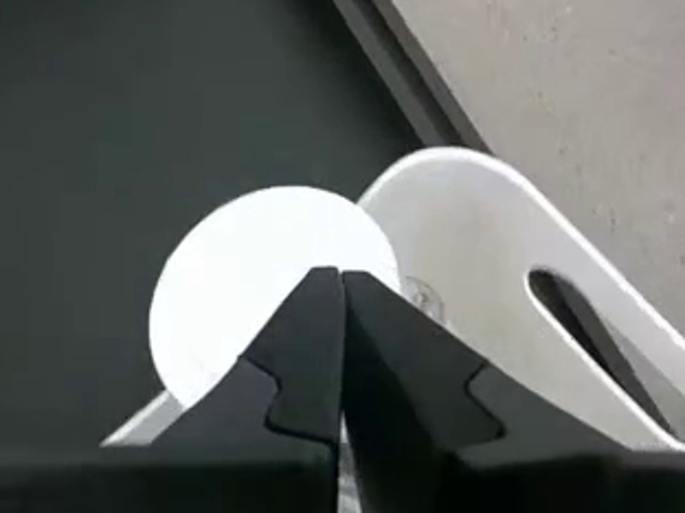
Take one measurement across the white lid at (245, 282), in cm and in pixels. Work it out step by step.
Actual span ~ 4.2 cm
Opposite edges: (150, 338), (365, 214)
Span in the image = sqrt((365 - 150)**2 + (338 - 214)**2) = 248 px
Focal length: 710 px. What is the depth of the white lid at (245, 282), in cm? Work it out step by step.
Depth = focal length * actual span / span in the image = 710 * 4.2 / 248 = 12.0 cm
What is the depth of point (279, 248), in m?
0.12
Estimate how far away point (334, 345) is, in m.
0.08
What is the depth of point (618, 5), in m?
1.33
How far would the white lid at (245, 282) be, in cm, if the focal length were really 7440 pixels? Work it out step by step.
Depth = focal length * actual span / span in the image = 7440 * 4.2 / 248 = 126.0 cm
